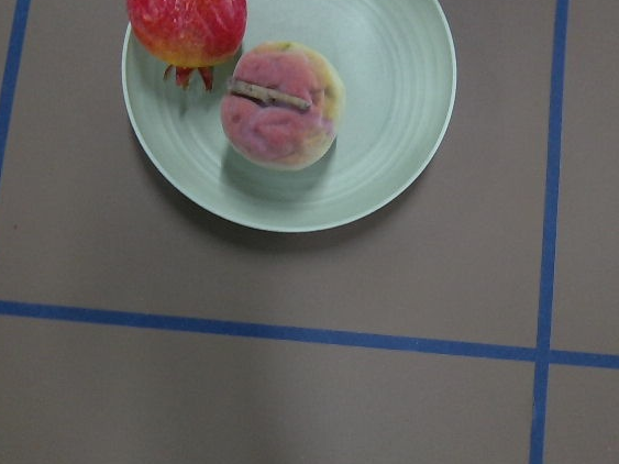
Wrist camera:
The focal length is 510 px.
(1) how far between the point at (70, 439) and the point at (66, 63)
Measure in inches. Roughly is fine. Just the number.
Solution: 11
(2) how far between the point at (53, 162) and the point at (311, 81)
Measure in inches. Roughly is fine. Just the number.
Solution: 8
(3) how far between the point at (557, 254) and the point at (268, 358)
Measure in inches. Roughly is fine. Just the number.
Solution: 9
